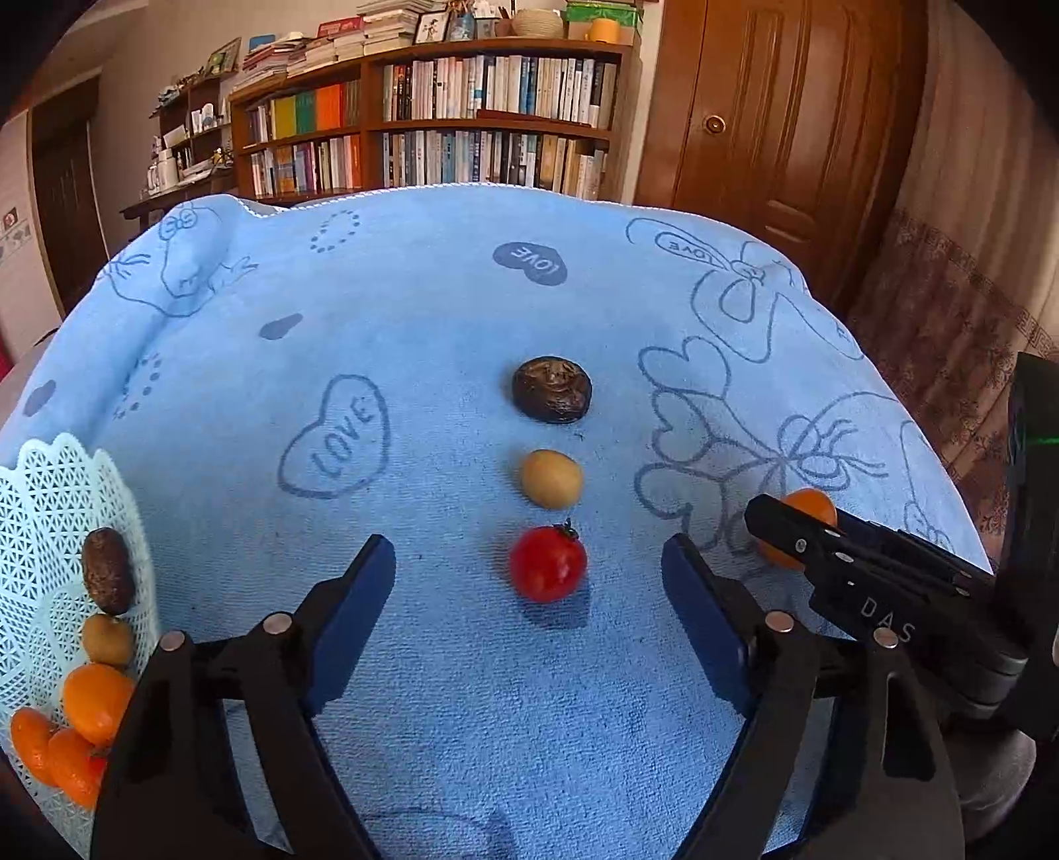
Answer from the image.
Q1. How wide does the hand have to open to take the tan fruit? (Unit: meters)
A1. Something like 0.028m.

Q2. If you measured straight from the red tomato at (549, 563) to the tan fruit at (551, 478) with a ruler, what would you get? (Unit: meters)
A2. Roughly 0.040m in a straight line.

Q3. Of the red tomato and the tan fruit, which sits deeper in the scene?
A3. I think the tan fruit.

